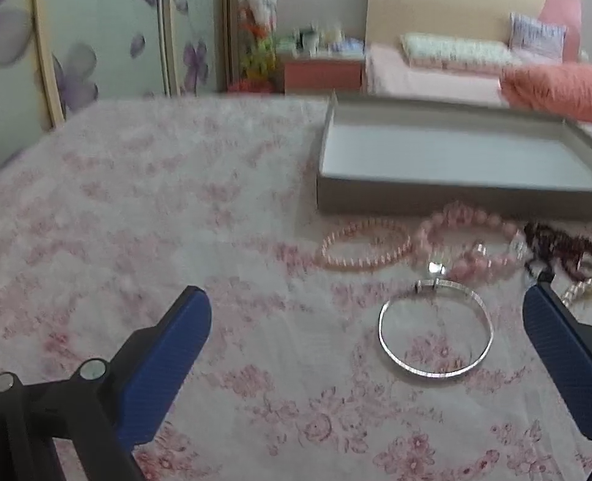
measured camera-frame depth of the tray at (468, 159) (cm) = 36.1
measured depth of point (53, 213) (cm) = 30.9
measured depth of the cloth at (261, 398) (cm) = 18.1
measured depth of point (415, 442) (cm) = 15.5
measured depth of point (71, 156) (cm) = 40.1
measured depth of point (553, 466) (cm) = 12.7
